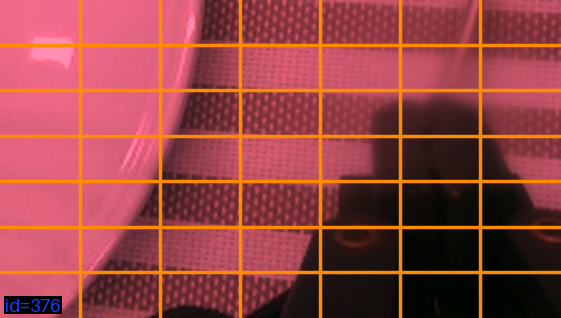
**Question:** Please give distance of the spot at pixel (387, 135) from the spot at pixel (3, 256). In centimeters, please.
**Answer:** 10.5

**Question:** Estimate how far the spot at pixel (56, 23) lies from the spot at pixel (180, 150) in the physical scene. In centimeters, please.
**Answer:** 4.6

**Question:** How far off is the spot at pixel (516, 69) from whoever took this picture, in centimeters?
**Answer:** 12.0

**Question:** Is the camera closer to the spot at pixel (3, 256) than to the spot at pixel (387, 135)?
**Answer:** no

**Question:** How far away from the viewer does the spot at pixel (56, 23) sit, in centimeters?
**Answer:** 14.7

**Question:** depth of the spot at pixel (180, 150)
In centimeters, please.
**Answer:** 14.3

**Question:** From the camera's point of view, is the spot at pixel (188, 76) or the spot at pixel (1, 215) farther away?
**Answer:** spot at pixel (1, 215)

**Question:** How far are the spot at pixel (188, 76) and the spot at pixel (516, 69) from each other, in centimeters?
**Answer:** 7.5

